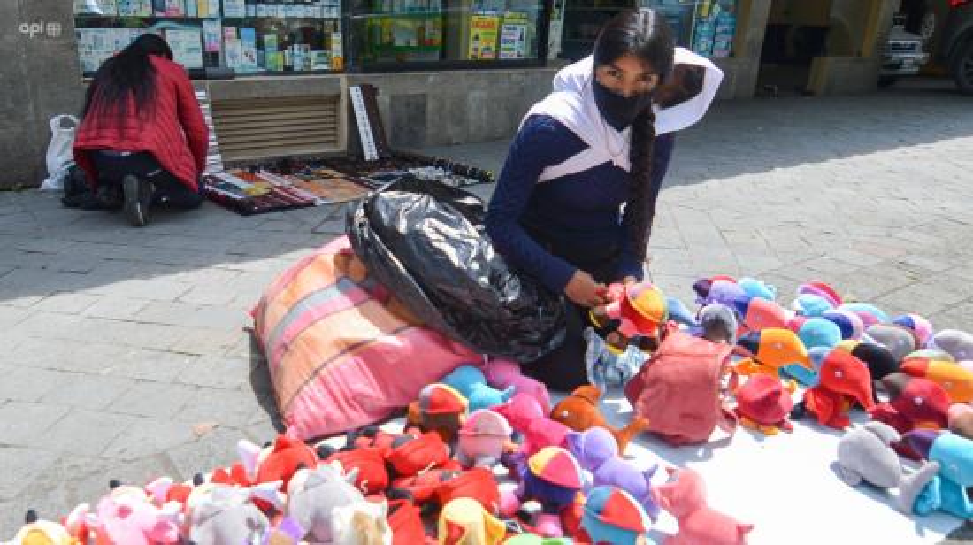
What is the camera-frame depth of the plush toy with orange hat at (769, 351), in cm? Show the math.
Edges: (734, 366), (807, 351)
Real span parallel to the image plane ≈ 27.3 cm
Apparent span = √((807 - 734)² + (366 - 351)²) = 75 px
Focal length ≈ 810 px
Depth = focal length × real span / apparent span = 810 × 27.3 / 75 = 294.8 cm
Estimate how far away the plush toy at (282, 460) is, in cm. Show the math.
Edges: (254, 482), (312, 446)
Real span parallel to the image plane ≈ 17.8 cm
Apparent span = √((312 - 254)² + (482 - 446)²) = 68 px
Depth = focal length × real span / apparent span = 810 × 17.8 / 68 = 212.0 cm
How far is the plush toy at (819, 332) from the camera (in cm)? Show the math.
Edges: (797, 333), (841, 333)
Real span parallel to the image plane ≈ 16.7 cm
Apparent span = 841 - 797 = 44 px
Depth = focal length × real span / apparent span = 810 × 16.7 / 44 = 307.4 cm
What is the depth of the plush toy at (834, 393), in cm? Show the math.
Edges: (859, 358), (824, 426)
Real span parallel to the image plane ≈ 25.3 cm
Apparent span = √((859 - 824)² + (426 - 358)²) = 76 px
Depth = focal length × real span / apparent span = 810 × 25.3 / 76 = 269.6 cm
